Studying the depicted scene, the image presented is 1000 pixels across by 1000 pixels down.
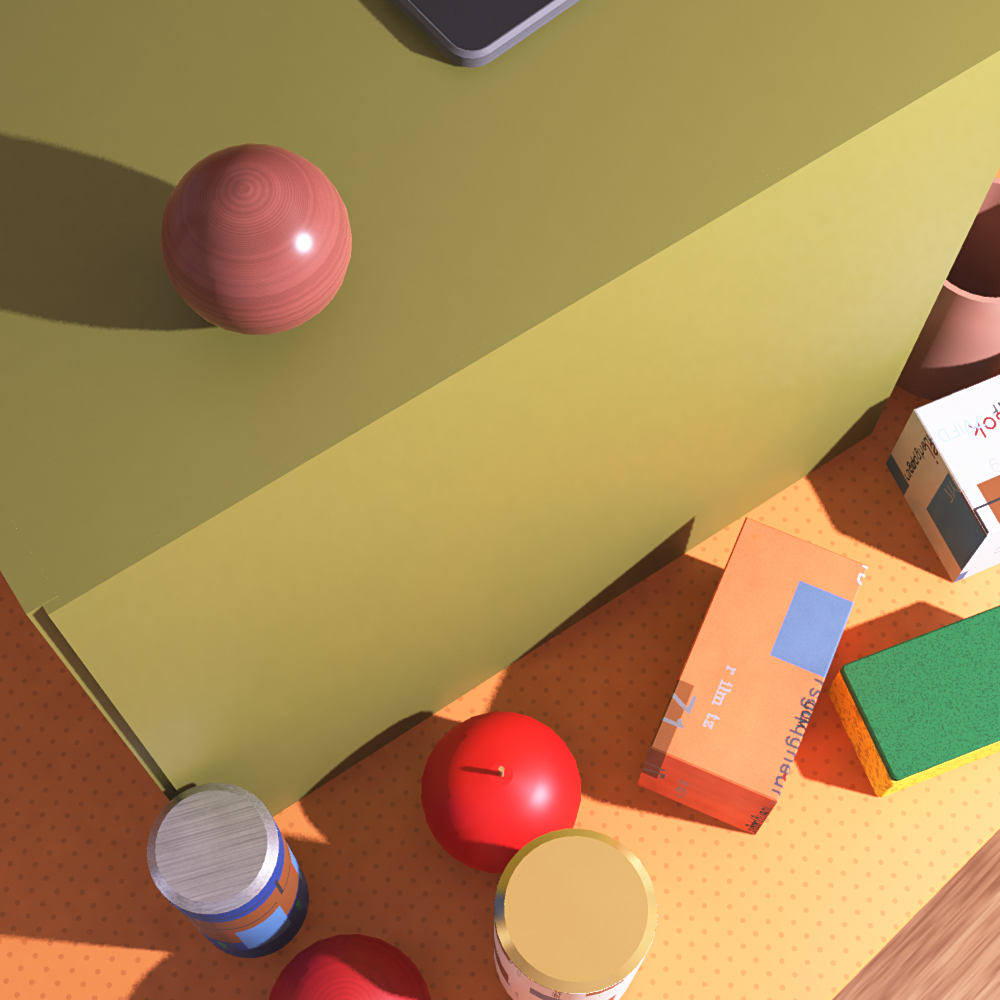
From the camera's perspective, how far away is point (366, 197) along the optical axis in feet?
1.86

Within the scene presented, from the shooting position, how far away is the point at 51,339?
54.7 centimetres

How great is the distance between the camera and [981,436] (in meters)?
0.85

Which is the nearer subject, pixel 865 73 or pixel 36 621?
pixel 36 621

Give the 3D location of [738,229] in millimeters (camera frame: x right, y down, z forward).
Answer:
(79, -90, 583)

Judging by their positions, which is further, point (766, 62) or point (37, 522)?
point (766, 62)

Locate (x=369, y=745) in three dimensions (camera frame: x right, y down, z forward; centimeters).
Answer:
(-6.2, 11.7, 84.1)

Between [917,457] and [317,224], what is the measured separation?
0.45m

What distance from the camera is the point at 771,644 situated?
80.2 cm

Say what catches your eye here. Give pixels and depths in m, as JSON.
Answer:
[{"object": "can", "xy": [228, 869], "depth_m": 0.702}, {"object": "box", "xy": [752, 676], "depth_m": 0.796}]

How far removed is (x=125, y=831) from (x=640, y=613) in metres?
0.27

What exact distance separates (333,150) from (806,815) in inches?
16.93

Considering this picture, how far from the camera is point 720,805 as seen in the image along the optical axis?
0.82 metres

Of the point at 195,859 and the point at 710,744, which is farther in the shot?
the point at 710,744

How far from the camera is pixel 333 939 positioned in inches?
30.50

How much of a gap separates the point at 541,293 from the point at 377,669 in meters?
0.25

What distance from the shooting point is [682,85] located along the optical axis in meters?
0.58

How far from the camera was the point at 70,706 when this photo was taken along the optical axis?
0.86 metres
